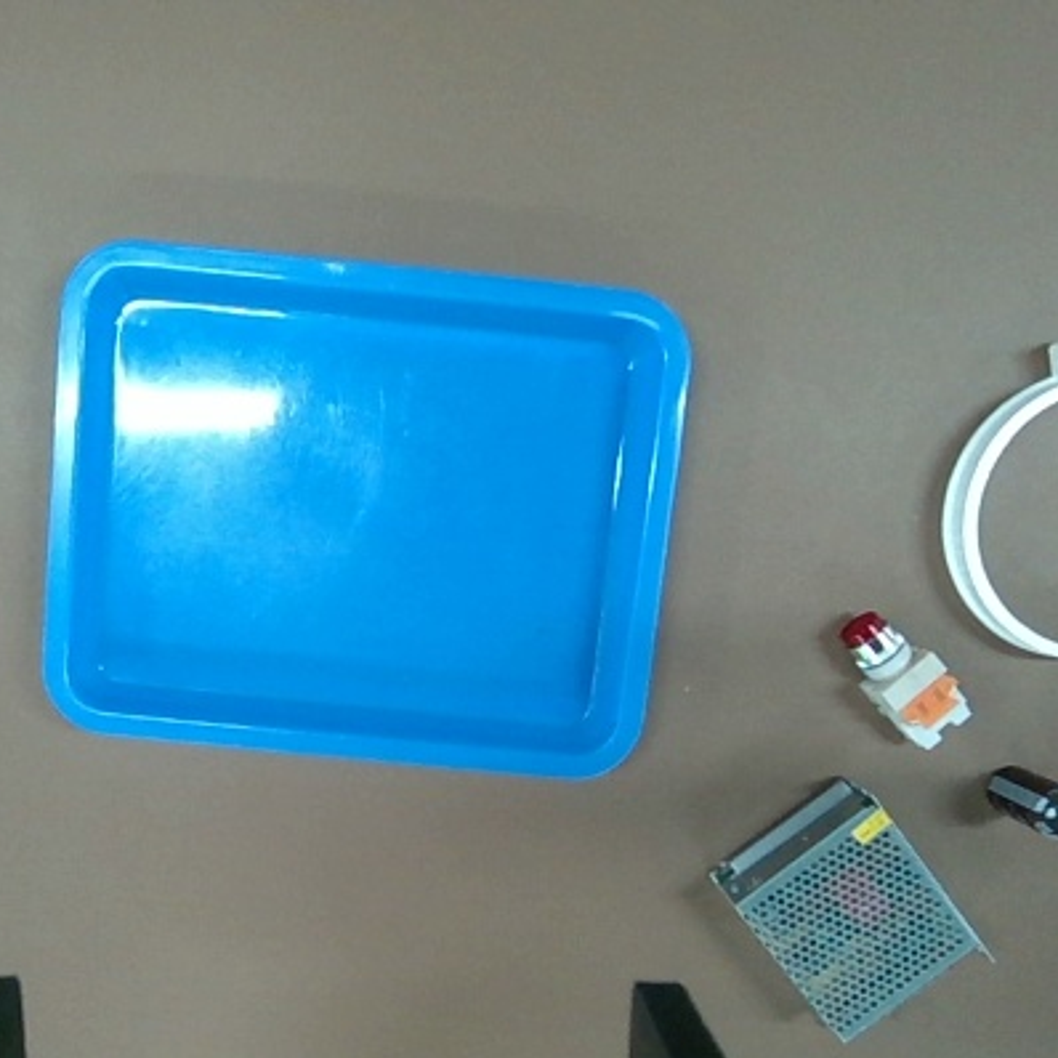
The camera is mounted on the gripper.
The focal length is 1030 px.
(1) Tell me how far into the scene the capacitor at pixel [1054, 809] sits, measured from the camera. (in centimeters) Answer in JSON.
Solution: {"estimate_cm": 56.1}
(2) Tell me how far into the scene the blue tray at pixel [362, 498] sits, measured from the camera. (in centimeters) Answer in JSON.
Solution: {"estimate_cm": 58.3}
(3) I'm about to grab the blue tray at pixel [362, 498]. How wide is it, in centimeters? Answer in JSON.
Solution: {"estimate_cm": 33.4}
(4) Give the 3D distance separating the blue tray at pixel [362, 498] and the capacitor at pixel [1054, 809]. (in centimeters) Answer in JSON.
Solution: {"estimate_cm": 41.8}
